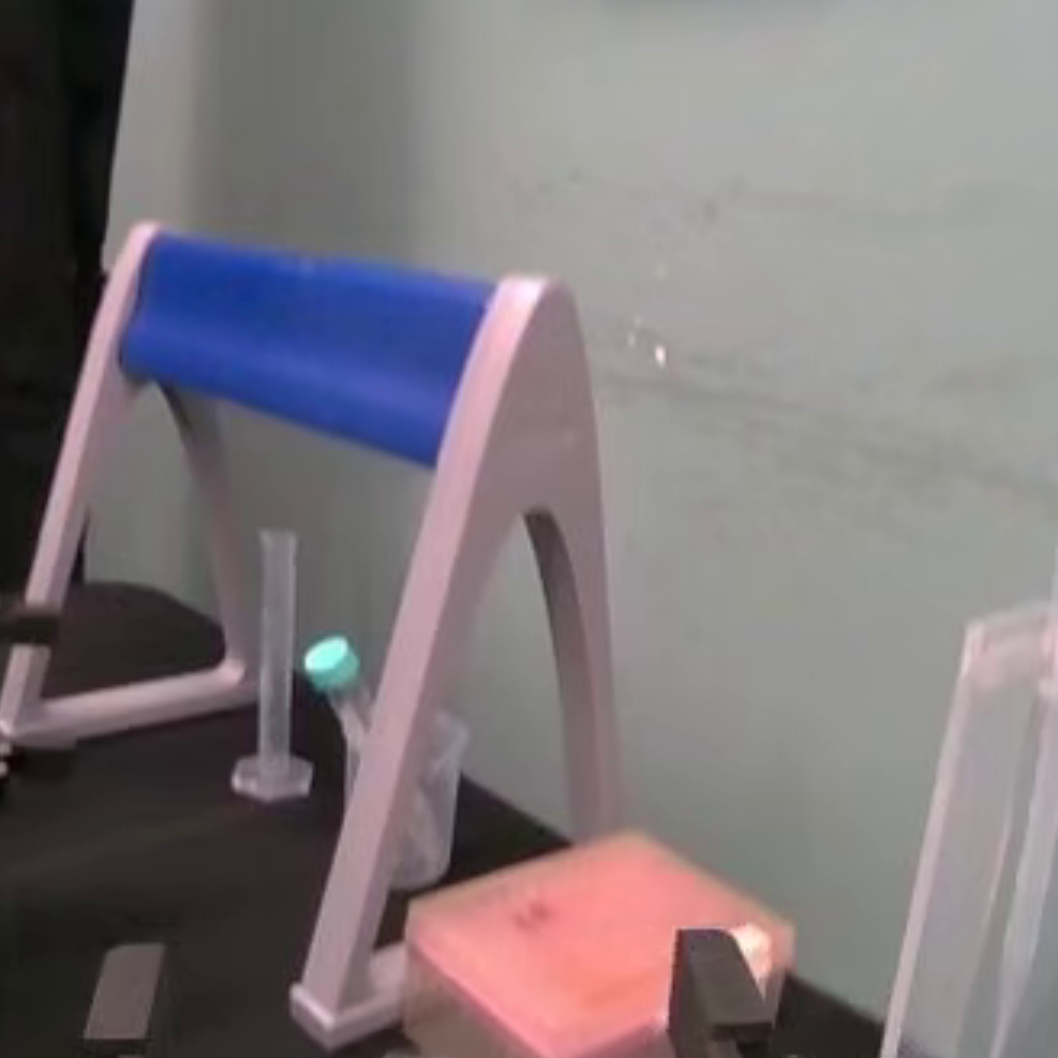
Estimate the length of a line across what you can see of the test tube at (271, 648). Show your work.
Actual size ≈ 13.9 cm
Endpoints: (271, 532), (271, 802)
Size in pixels = 802 − 532 = 270 px
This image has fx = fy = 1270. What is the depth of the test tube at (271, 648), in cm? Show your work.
Depth = focal length × actual size / size in pixels = 1270 × 13.9 / 270 = 65.4 cm
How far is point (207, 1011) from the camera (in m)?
0.48
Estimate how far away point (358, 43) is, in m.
1.10
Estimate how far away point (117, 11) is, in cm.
122.5
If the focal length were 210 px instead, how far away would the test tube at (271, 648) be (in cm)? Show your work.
Depth = focal length × actual size / size in pixels = 210 × 13.9 / 270 = 10.8 cm
